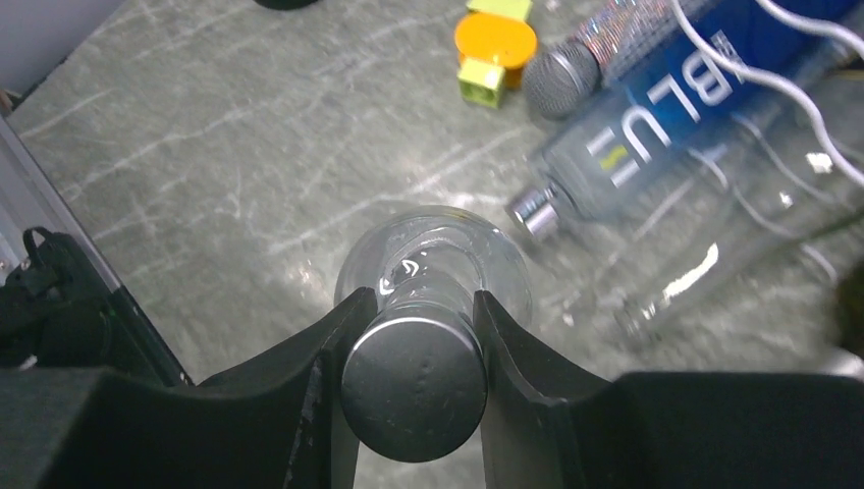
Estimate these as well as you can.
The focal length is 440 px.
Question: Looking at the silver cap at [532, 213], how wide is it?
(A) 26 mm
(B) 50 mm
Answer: A

